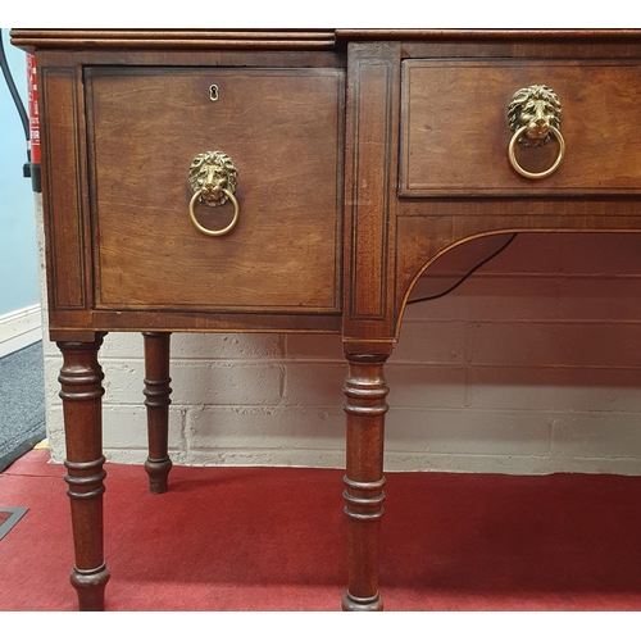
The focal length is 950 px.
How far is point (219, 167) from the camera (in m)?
1.441
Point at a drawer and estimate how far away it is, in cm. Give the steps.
Pixel: (267, 190)
Opposite edges: (87, 144), (339, 228)
Span in pixels = √((339 - 87)² + (228 - 144)²) = 266 px
Physical span ≈ 40.6 cm
Distance from the camera = focal length · physical span / span in pixels = 950 · 40.6 / 266 = 145.0 cm
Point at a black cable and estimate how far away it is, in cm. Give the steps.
Pixel: (466, 276)
Opposite edges: (408, 304), (517, 235)
Span in pixels = √((517 - 408)² + (304 - 235)²) = 129 px
Physical span ≈ 29.2 cm
Distance from the camera = focal length · physical span / span in pixels = 950 · 29.2 / 129 = 215.0 cm
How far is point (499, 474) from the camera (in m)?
2.207
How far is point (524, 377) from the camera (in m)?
2.189
